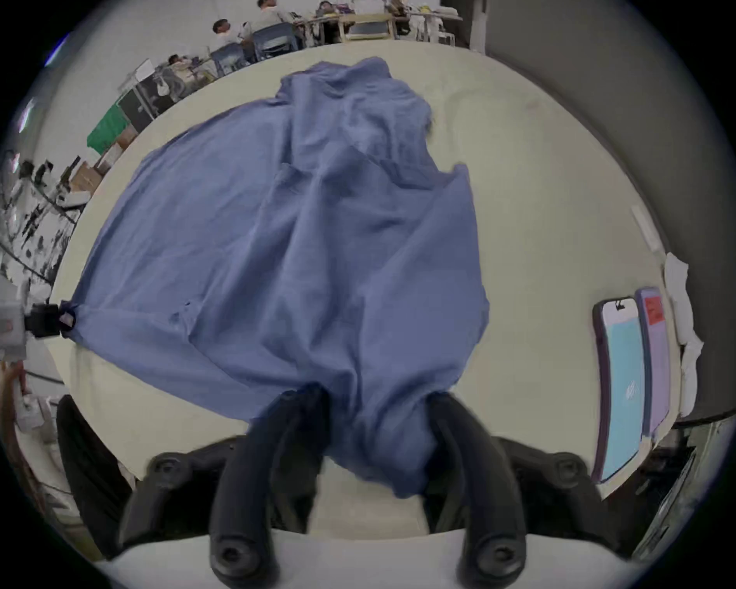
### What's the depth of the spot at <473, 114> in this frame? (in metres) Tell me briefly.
Around 0.228 meters.

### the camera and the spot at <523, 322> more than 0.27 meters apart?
Nope.

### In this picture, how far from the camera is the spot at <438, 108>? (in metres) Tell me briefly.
It's about 0.230 meters away.

